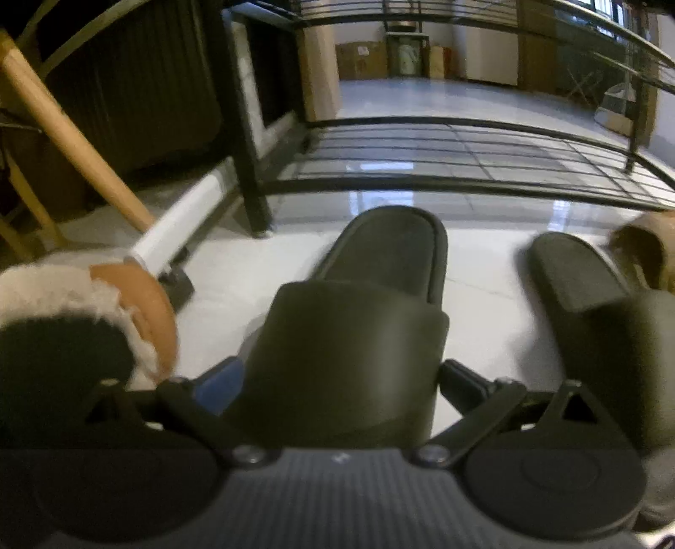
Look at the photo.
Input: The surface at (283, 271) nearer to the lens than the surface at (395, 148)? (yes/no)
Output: Yes.
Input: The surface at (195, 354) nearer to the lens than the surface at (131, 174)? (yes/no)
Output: Yes.
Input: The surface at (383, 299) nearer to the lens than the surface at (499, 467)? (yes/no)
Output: No.
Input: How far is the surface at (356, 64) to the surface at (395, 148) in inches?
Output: 90.3
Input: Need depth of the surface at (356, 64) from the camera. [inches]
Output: 84.1
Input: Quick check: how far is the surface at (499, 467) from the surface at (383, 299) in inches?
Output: 3.4
